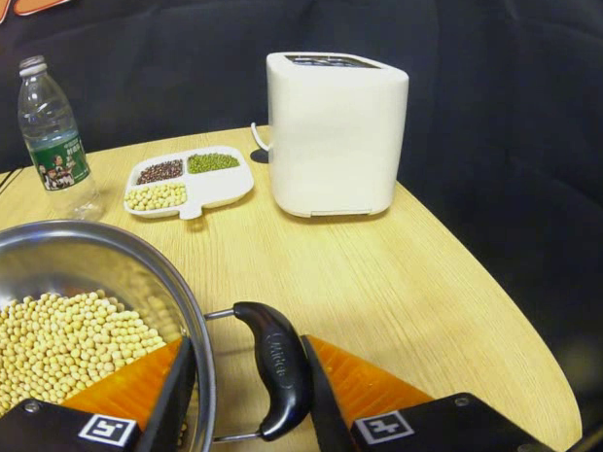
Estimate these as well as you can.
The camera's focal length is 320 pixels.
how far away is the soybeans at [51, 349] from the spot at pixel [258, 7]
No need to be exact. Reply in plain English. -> Approximately 66 cm.
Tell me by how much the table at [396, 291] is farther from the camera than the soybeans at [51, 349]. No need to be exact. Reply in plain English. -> The table at [396, 291] is farther by 9 cm.
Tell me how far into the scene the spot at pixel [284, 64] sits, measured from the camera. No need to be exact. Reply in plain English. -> Approximately 24 cm.
